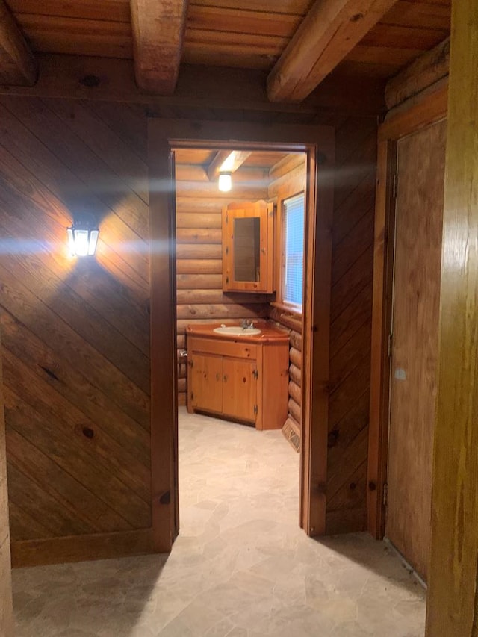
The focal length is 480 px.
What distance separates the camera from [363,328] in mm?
2721

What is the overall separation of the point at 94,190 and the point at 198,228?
2831 millimetres

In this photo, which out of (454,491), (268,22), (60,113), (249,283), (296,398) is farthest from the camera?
(249,283)

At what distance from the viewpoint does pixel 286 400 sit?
452cm

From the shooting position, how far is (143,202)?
2.45 m

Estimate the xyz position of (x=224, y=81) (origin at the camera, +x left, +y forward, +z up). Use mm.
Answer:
(74, 2436, 1199)

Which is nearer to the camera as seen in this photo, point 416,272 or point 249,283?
point 416,272

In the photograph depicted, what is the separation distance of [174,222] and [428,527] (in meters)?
2.01

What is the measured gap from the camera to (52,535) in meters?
2.53

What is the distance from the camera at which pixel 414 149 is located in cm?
239

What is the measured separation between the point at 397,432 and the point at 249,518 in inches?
42.2

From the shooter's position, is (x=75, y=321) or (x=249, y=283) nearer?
(x=75, y=321)

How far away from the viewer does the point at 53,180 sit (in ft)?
7.73

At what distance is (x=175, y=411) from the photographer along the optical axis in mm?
2715

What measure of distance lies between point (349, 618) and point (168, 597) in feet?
2.75

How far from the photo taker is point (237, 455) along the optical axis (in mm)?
3932

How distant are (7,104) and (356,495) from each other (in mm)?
2760

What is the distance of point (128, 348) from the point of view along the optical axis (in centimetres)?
251

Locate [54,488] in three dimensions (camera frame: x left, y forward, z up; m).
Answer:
(0.96, 2.51, -0.88)

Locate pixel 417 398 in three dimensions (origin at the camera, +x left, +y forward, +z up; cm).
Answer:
(-90, 244, -41)

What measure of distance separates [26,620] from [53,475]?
2.11ft

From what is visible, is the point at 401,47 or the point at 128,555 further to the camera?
the point at 128,555

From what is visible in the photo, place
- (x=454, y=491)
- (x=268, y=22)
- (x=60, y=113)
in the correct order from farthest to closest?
(x=60, y=113) > (x=268, y=22) > (x=454, y=491)
